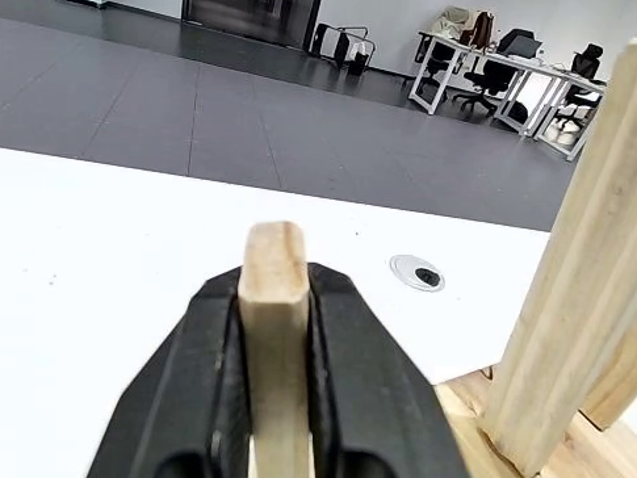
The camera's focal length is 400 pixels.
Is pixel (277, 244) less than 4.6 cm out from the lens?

no

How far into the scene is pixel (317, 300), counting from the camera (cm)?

7.5

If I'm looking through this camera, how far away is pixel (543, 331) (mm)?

203

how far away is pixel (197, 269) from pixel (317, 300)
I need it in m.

0.287

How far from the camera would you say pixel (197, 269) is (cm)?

34.1

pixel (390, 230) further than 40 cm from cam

yes

